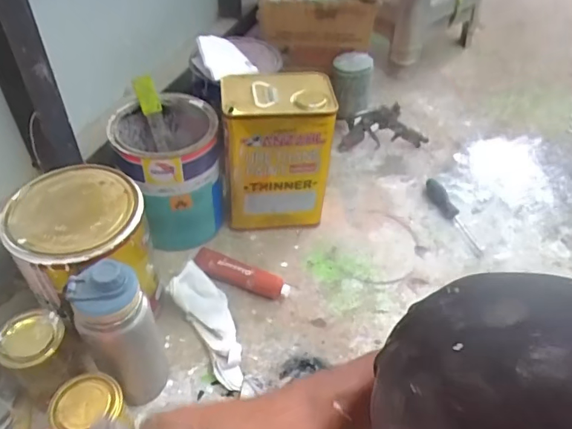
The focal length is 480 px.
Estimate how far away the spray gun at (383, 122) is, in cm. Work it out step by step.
Edges: (338, 145), (428, 141)
Physical size ≈ 18.5 cm
Apparent size = √((428 - 338)² + (145 - 141)²) = 90 px
Distance = focal length × physical size / apparent size = 480 × 18.5 / 90 = 98.7 cm
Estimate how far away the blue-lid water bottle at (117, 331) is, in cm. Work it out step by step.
Edges: (89, 267), (153, 400)
Physical size ≈ 17.4 cm
Apparent size = √((153 - 89)² + (400 - 267)²) = 148 px
Distance = focal length × physical size / apparent size = 480 × 17.4 / 148 = 56.4 cm
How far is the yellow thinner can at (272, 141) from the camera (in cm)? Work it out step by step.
Edges: (279, 72), (279, 227)
Physical size ≈ 25.4 cm
Apparent size = 227 - 72 = 155 px
Distance = focal length × physical size / apparent size = 480 × 25.4 / 155 = 78.7 cm
